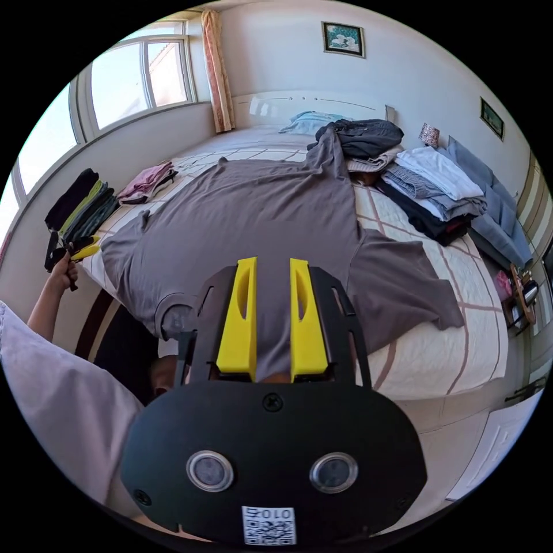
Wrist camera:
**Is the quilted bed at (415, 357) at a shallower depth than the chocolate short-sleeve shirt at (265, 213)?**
Yes

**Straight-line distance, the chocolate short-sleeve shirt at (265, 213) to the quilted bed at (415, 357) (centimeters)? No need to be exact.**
The distance is about 41 centimeters.

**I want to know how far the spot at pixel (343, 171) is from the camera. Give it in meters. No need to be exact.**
Estimated at 0.45 meters.

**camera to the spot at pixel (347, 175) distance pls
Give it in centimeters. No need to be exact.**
I'd estimate 46 centimeters.

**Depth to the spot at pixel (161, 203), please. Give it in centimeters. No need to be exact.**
The spot at pixel (161, 203) sits about 46 centimeters away.

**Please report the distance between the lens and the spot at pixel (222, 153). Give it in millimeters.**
It's 778 millimeters away.

